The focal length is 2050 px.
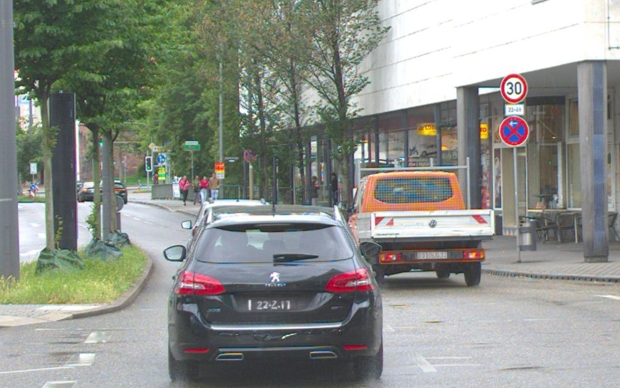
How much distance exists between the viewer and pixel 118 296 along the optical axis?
2832 centimetres

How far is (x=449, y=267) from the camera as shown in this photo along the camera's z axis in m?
34.1

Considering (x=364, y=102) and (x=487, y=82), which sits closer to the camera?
(x=487, y=82)

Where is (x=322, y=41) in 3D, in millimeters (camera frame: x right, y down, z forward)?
(396, -4649, 62967)

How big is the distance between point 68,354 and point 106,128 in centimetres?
2033

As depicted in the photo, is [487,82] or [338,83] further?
[338,83]

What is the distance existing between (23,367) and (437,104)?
41021 mm

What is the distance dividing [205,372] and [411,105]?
4692 centimetres

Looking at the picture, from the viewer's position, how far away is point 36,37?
105ft

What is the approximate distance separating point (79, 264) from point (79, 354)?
1252cm

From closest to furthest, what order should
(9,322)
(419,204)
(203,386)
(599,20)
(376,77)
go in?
(203,386)
(9,322)
(419,204)
(599,20)
(376,77)

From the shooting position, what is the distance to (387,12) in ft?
204

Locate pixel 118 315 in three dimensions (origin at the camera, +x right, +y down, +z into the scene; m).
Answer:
(-2.47, 1.56, 26.58)

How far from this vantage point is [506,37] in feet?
149

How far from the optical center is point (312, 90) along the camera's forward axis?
7222 cm

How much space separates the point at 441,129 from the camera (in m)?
66.2

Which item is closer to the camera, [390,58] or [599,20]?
[599,20]

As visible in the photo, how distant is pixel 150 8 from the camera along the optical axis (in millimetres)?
33471

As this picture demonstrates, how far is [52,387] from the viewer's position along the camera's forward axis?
1699 cm

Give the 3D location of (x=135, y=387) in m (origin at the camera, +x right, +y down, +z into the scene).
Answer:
(-1.44, 1.58, 16.91)

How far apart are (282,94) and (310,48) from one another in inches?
689

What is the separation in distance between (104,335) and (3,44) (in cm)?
1013

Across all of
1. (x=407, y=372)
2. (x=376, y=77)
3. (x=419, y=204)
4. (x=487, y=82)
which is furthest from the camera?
(x=376, y=77)
